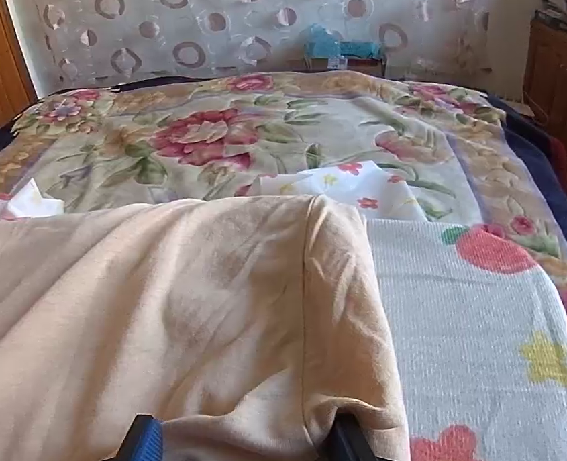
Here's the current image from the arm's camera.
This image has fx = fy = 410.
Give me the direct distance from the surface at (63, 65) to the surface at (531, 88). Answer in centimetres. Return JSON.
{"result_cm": 222}
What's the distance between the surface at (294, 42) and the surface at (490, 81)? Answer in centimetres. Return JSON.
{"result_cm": 91}
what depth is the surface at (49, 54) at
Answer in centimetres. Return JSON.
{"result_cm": 178}
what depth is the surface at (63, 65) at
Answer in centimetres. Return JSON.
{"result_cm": 182}
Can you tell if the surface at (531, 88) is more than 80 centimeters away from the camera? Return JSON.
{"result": true}
